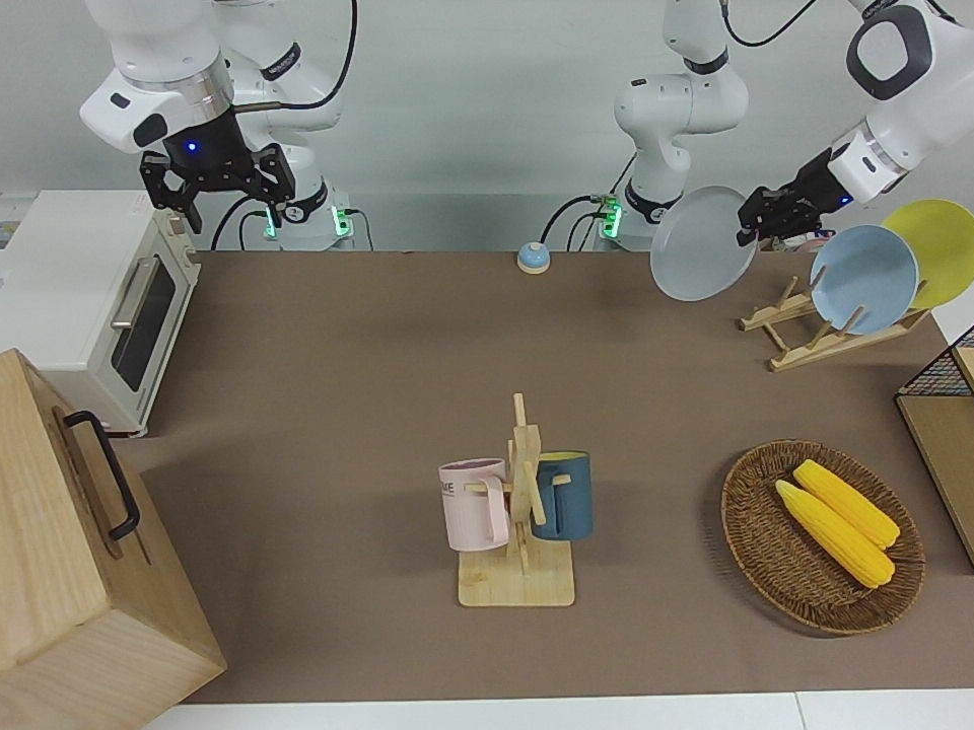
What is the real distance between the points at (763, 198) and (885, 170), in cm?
13.9
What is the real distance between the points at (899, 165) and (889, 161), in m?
0.015
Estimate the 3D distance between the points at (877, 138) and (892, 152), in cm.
2.4
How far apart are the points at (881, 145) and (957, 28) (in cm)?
13.1
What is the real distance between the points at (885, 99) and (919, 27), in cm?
7.6
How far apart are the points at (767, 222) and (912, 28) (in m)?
0.264
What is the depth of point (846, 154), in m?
0.734
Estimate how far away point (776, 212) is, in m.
0.860
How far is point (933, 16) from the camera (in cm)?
69.8
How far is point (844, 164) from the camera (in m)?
0.730
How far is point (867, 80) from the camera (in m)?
0.737
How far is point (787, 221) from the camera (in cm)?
87.7
